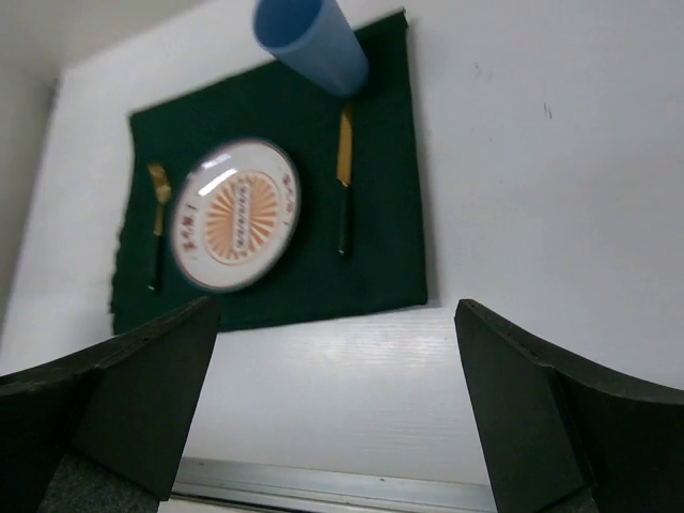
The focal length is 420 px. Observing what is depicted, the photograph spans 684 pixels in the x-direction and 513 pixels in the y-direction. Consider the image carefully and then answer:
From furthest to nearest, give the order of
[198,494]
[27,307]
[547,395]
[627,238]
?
[27,307] → [198,494] → [627,238] → [547,395]

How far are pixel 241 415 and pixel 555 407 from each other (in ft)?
1.466

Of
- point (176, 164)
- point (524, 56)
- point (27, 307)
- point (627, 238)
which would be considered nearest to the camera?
point (627, 238)

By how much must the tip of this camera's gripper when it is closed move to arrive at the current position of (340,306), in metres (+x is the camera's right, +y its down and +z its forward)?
(-0.006, 0.036, 0.289)

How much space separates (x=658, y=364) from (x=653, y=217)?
0.118m

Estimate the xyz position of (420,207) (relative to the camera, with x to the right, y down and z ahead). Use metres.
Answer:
(0.070, -0.046, 0.425)

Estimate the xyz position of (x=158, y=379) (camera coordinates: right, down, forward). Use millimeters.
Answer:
(-49, 32, 105)

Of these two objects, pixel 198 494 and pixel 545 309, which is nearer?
pixel 545 309

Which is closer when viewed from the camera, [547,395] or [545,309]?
[547,395]

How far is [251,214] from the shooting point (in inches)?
20.36

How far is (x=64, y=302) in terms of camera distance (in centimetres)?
65.4

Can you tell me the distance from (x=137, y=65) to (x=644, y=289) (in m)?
0.813

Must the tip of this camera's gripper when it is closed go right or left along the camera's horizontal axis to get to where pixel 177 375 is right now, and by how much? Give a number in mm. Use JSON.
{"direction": "left", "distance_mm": 43}

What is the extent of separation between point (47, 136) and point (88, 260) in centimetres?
33.6

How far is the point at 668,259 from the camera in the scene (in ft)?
1.084

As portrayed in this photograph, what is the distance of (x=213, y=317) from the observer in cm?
14.8

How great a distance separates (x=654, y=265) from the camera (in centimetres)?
33.3

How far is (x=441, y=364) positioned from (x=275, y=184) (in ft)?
0.937

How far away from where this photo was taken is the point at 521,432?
9.3 centimetres

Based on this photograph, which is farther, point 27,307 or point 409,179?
point 27,307

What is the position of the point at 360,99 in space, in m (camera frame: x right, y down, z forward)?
(0.011, -0.180, 0.491)

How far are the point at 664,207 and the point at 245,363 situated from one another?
435 mm

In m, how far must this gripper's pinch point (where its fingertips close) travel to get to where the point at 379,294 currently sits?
0.275

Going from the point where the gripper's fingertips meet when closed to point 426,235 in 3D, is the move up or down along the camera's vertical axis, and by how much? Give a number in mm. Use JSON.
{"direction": "up", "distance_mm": 37}

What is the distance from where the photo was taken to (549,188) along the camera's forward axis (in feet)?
1.253

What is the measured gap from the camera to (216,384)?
490 mm

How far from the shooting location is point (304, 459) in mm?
422
